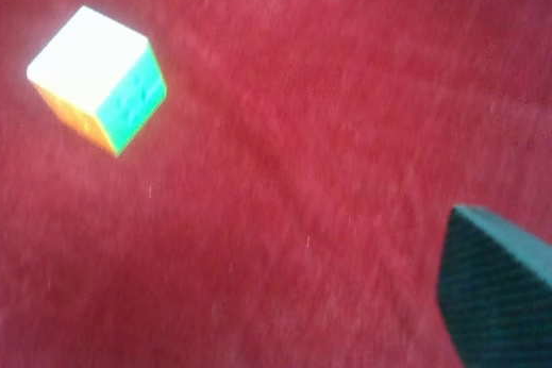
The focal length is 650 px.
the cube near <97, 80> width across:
3.1 inches
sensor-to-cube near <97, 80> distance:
15.2 inches
